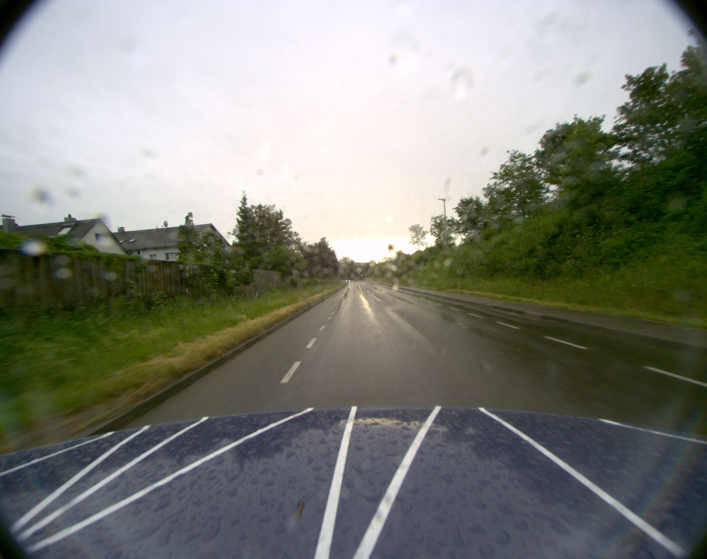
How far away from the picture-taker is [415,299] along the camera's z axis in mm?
18102

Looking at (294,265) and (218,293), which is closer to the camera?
(218,293)

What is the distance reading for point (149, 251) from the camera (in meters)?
34.6

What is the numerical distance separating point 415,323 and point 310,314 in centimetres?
579

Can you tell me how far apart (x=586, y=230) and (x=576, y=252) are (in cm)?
156

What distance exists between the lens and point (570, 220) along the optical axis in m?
13.0

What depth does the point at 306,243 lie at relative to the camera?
4219cm

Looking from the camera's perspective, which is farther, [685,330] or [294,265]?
[294,265]

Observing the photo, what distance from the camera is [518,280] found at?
15272mm

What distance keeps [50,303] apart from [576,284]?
18250 millimetres

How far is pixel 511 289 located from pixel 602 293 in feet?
16.4

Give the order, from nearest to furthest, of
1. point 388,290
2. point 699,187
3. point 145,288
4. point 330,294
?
point 145,288
point 699,187
point 330,294
point 388,290

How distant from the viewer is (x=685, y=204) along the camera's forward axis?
10328mm

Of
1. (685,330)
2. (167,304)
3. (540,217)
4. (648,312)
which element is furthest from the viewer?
(540,217)

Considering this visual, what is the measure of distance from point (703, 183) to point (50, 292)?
24.0m

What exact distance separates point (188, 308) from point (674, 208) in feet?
69.4

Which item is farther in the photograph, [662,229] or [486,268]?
[486,268]

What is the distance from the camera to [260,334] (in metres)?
6.92

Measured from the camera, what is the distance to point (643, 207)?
440 inches

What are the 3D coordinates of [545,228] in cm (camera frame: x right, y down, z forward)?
(1169, -333, 1526)

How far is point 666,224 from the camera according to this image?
1055 centimetres

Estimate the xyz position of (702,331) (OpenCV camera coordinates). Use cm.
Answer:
(763, 108, 546)

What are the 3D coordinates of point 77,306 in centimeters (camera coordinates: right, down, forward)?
(-759, 65, 680)
